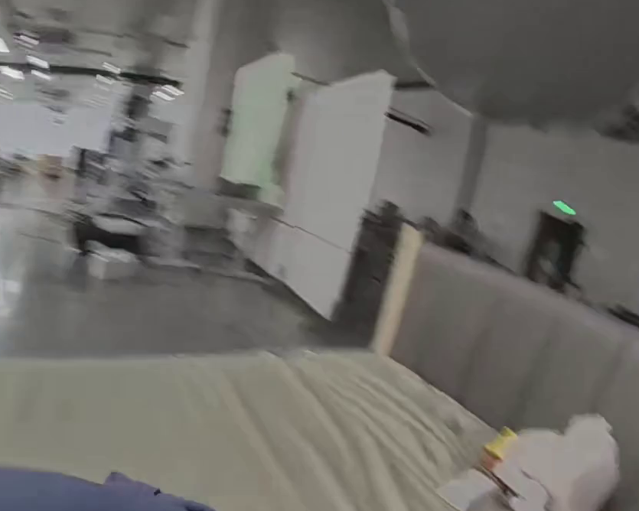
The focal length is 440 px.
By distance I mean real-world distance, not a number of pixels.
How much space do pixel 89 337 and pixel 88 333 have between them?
0.06 metres

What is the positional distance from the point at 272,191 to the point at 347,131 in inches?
42.60

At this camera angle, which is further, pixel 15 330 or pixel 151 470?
pixel 15 330

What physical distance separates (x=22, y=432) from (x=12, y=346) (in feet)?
5.47

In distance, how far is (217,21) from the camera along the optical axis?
208.90 inches

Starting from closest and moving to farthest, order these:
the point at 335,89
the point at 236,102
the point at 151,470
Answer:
the point at 151,470
the point at 335,89
the point at 236,102

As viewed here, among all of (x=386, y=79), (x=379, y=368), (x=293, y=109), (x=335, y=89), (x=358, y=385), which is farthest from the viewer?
(x=293, y=109)

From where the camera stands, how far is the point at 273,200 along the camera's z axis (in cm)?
385.5

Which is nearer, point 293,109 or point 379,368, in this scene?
point 379,368

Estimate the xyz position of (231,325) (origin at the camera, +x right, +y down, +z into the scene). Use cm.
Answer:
(-54.8, 43.6, 265.8)

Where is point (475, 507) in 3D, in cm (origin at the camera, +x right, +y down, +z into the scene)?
(27.7, 38.4, 60.4)

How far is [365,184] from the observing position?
277.2cm

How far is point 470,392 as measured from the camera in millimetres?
1008

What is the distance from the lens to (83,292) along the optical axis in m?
2.79

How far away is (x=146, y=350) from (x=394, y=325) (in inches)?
55.02

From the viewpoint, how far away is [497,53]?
1123 mm

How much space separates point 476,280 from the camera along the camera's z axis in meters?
1.04

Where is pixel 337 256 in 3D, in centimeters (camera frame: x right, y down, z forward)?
(12.3, 0.5, 303.5)

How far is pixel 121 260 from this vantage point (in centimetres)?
312.1

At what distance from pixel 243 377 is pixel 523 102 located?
112.9cm

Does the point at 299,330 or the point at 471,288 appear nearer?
the point at 471,288

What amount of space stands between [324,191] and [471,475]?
272.7cm

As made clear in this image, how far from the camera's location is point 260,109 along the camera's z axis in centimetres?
397.2
